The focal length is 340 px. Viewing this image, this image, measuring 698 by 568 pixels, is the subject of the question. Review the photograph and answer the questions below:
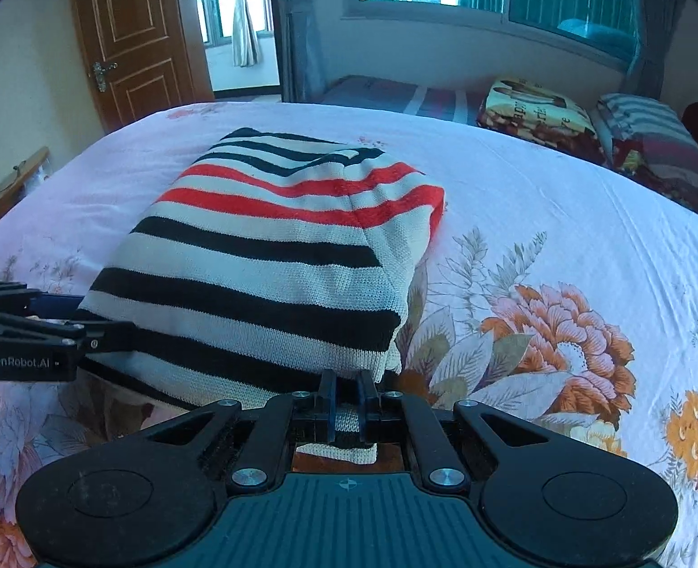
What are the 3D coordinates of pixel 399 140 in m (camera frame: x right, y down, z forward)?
(0.053, -0.154, 0.335)

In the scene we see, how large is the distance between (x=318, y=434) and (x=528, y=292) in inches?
6.48

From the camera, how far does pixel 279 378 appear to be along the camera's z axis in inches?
5.20

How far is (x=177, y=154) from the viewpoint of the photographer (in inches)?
13.54

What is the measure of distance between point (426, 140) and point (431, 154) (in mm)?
35

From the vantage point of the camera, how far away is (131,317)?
0.16 m

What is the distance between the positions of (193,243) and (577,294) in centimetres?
24.8

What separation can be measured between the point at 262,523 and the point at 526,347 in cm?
16.5

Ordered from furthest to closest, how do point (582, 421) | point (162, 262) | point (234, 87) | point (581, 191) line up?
point (234, 87) > point (581, 191) > point (162, 262) > point (582, 421)

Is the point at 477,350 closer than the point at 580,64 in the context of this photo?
Yes

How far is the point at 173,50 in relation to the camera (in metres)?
1.53

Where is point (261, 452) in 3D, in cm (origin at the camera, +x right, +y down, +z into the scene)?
(-1.9, 3.5, 6.3)

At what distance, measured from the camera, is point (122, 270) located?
17.3cm

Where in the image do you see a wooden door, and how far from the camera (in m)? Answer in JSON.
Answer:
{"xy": [137, 55], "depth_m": 1.317}

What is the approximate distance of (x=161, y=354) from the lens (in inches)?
5.90

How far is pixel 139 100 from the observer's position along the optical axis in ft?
4.85

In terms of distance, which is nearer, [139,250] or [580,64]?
[139,250]

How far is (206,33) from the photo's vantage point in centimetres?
265.6
